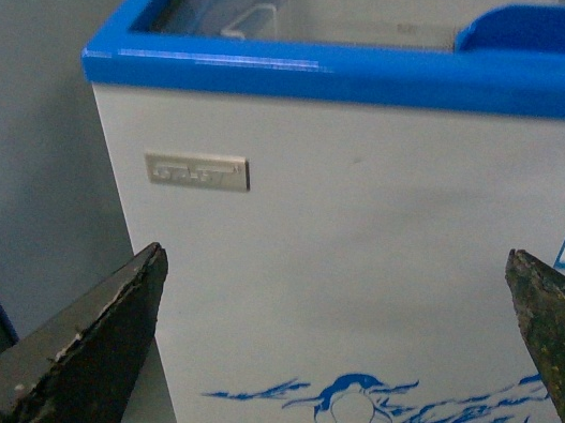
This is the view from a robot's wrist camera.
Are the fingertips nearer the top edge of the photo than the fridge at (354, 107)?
No.
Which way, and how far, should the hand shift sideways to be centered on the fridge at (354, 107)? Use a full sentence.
The lateral move that lines the hand up with the fridge at (354, 107) is 0.024m to the right.
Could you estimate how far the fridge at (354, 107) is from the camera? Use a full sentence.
Relative to the camera, the fridge at (354, 107) sits at a depth of 0.246m.
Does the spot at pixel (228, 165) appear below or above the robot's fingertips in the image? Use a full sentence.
The spot at pixel (228, 165) appears above the robot's fingertips in the image.
